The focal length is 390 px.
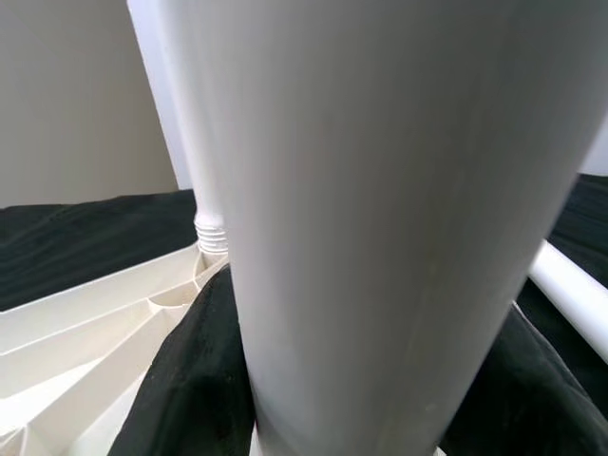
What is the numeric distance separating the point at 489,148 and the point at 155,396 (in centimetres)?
5.8

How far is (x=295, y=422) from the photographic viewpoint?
0.199 ft

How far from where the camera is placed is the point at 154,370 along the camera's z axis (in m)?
0.061

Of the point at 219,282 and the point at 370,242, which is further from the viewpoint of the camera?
the point at 219,282

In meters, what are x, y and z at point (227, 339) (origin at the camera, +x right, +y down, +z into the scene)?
(-0.012, 0.019, 0.063)

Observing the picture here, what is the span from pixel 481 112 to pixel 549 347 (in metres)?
0.044

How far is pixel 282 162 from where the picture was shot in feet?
0.164

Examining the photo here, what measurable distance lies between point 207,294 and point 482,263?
1.86 inches

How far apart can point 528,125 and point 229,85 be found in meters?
0.037

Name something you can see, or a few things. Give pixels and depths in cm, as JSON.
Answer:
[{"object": "leg", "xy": [381, 218], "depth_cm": 5.1}]

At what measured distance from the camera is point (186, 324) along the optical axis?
66 millimetres

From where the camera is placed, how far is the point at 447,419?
0.209 feet

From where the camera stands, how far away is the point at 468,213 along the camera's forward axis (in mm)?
50

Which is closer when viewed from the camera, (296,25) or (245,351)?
(296,25)

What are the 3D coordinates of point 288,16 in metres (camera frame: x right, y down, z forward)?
(-0.002, -0.023, 0.042)

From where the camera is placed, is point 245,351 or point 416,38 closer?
point 416,38

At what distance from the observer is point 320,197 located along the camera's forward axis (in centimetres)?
5.1

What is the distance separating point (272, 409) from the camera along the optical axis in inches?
2.47
